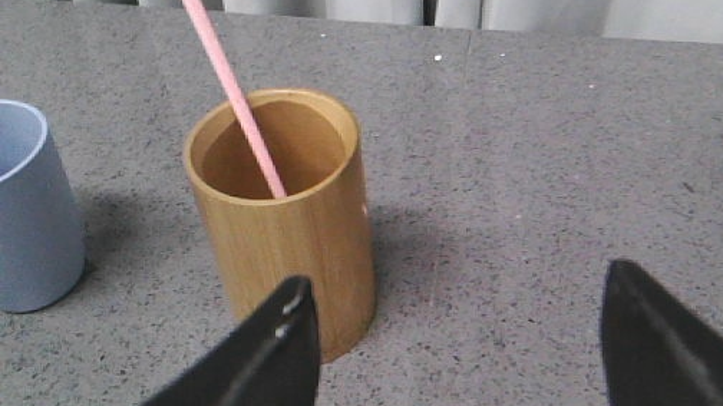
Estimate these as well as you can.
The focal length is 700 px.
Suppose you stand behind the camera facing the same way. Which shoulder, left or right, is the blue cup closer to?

Left.

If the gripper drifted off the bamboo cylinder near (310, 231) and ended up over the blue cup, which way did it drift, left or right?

Left.

